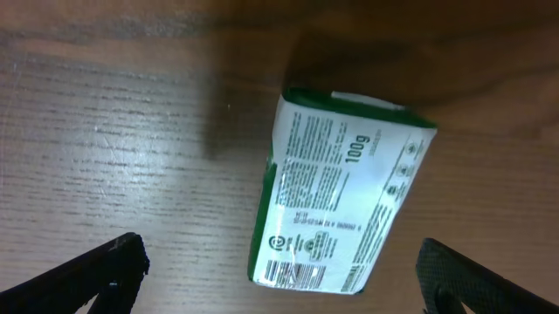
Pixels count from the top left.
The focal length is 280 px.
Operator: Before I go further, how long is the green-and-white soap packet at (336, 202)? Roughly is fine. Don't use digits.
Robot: eighty-eight millimetres
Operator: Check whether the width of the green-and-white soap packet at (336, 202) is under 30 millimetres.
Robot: no
